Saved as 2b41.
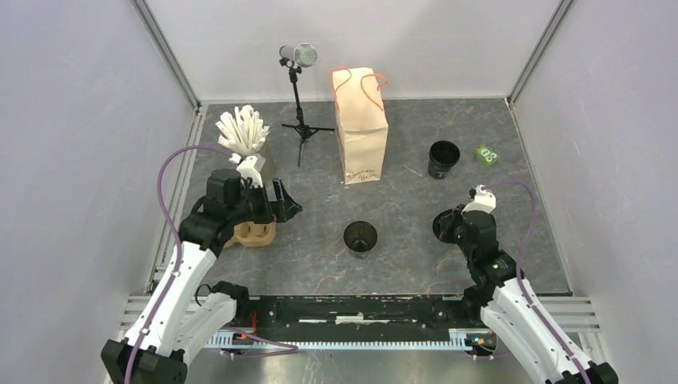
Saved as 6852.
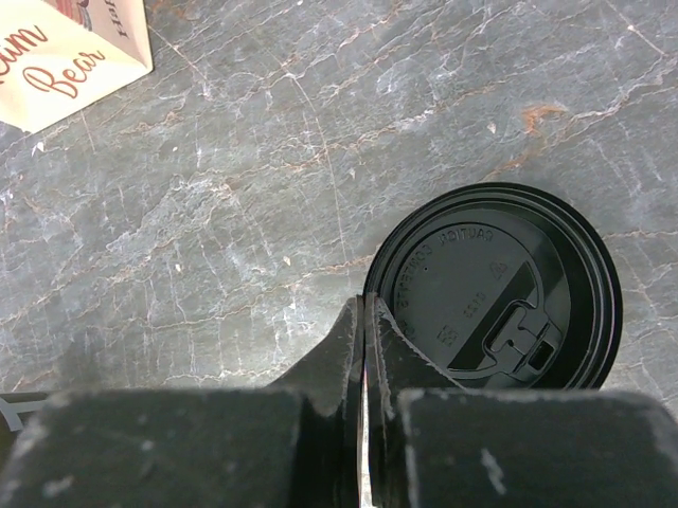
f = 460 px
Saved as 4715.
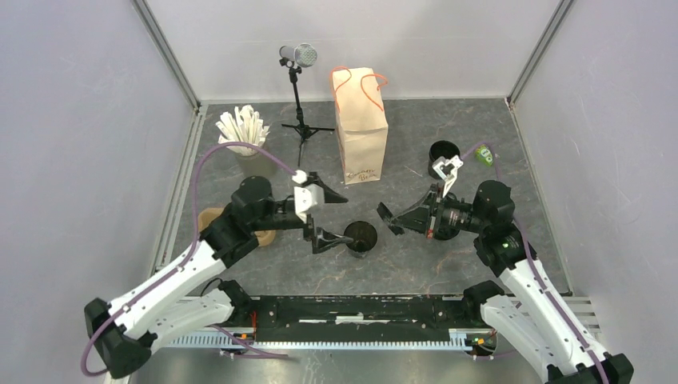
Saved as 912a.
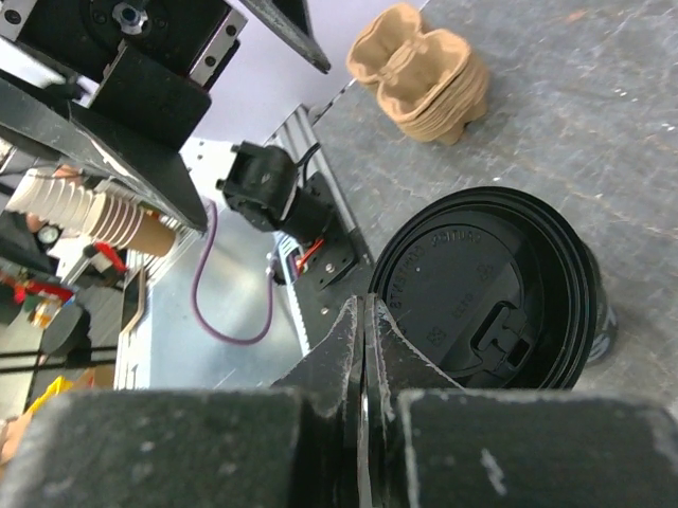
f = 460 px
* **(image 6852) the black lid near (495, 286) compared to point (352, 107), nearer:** the black lid near (495, 286)
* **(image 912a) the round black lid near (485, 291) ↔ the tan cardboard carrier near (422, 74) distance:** 42.4 centimeters
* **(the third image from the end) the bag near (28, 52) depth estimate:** 27.6 centimeters
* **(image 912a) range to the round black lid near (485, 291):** 15.6 centimeters
